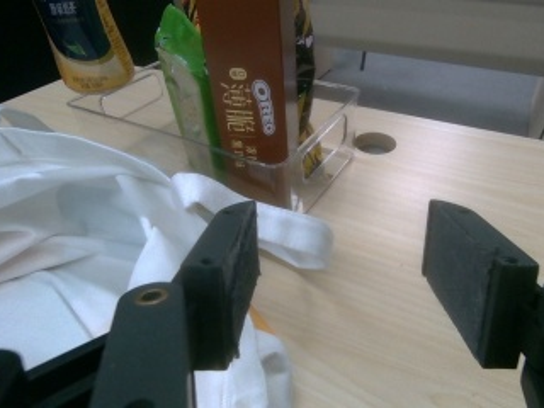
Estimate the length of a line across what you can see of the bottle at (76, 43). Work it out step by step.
True span ~ 5.6 cm
Edge pixels: (54, 52), (116, 29)
Span in pixels = sqrt((116 - 54)**2 + (52 - 29)**2) = 66 px
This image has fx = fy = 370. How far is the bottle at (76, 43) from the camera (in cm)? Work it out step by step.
Distance from the camera = focal length * true span / span in pixels = 370 * 5.6 / 66 = 31.4 cm
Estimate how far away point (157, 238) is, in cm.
21.2
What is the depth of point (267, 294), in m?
0.28
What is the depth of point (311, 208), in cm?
35.1
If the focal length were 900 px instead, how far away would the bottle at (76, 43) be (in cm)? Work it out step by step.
Distance from the camera = focal length * true span / span in pixels = 900 * 5.6 / 66 = 76.4 cm
